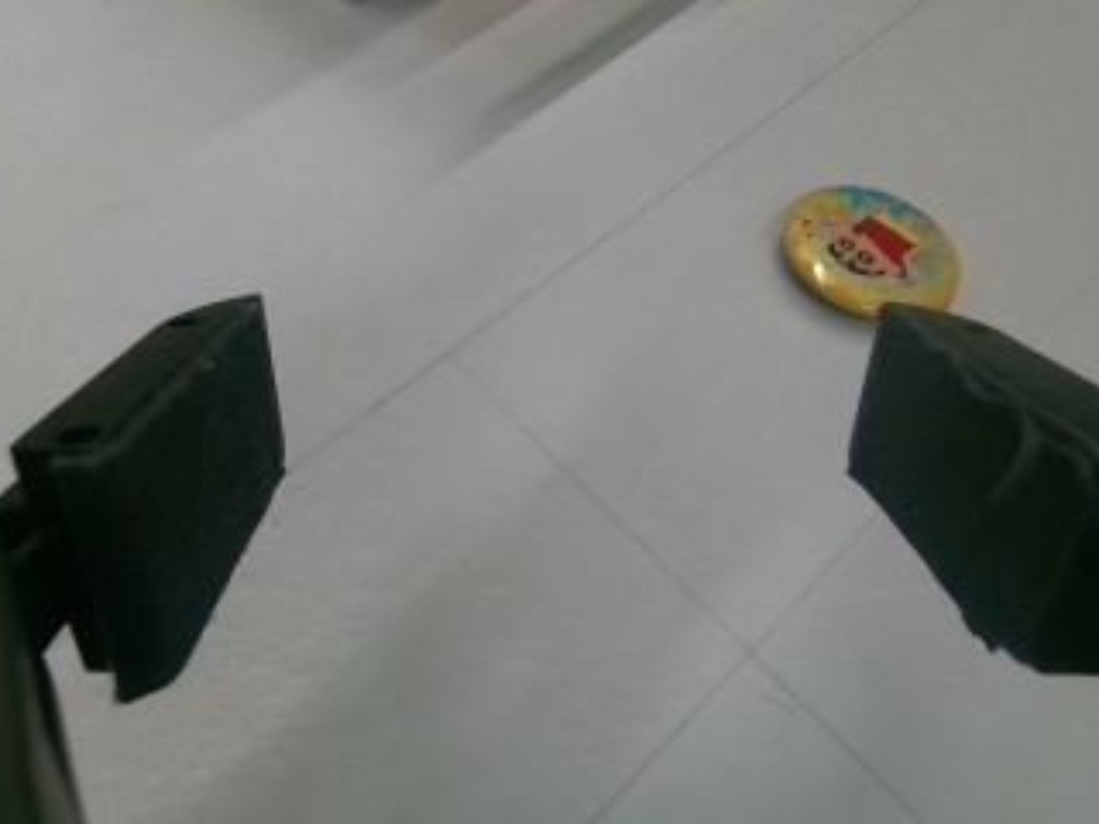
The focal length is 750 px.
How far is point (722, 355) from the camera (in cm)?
17.7
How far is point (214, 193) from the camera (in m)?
0.204
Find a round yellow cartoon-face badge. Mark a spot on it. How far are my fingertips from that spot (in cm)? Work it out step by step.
Where the fingertips would meet: at (551, 380), depth ≈ 10.8 cm
Round yellow cartoon-face badge: at (870, 248), depth ≈ 18.2 cm
Forward = object depth - fingertip depth = 18.2 - 10.8 = 7.4 cm
Right of the fingertips ≈ 8.2 cm
Down from the fingertips ≈ -3.6 cm
Total distance = sqrt(forward^2 + right^2 + down^2) = sqrt(7.4^2 + 8.2^2 + (-3.6)^2) = 11.6 cm
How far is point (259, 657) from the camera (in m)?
0.145
